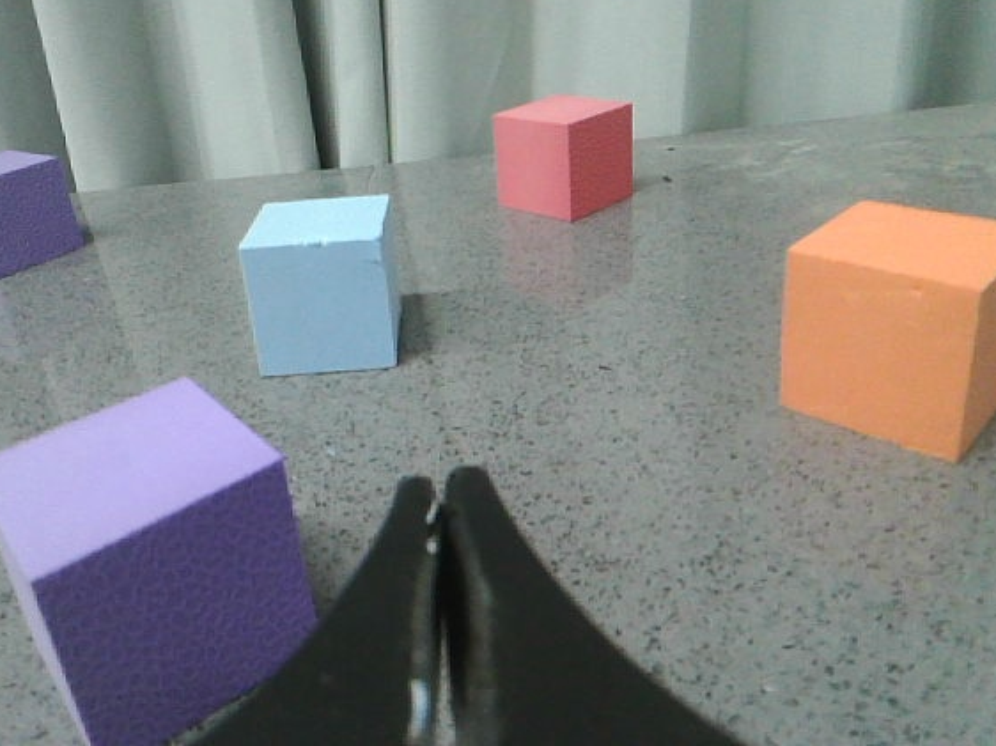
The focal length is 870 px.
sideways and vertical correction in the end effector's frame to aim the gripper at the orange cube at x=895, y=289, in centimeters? Right: 14.0 centimeters / down: 2.3 centimeters
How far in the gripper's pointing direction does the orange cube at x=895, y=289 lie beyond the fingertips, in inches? 6.4 inches
